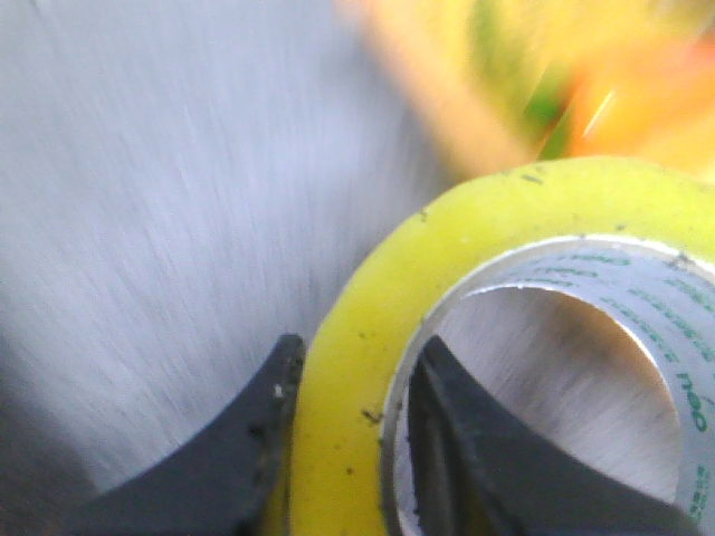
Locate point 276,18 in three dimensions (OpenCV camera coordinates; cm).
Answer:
(-4.7, -13.0, 31.8)

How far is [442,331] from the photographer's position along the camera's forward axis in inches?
9.70

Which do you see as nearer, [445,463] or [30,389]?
[445,463]

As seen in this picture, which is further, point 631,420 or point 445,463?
point 631,420

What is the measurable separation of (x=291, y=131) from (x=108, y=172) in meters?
0.09

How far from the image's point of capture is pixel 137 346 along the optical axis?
0.23 meters

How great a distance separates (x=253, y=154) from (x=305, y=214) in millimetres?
43

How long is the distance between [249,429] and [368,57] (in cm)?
26.8

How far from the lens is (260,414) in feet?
0.27

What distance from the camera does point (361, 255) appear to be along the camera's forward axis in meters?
0.26

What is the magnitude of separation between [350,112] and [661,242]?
21.6cm

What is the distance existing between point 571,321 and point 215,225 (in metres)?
0.17

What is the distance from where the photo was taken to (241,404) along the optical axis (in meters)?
0.09

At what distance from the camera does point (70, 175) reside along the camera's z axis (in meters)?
0.26

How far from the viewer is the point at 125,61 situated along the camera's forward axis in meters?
0.29

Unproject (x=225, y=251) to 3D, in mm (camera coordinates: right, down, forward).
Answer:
(-62, 3, 255)

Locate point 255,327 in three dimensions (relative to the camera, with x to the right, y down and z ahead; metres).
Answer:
(-0.045, 0.036, 0.241)

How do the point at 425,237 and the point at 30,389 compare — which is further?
the point at 30,389

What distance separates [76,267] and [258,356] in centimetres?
9.0

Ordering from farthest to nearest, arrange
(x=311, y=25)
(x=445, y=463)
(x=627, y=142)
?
(x=311, y=25), (x=627, y=142), (x=445, y=463)

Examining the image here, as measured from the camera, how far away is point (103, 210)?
25.8 centimetres

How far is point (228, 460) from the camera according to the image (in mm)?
71

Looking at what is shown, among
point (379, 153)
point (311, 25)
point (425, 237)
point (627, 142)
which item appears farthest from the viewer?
point (311, 25)
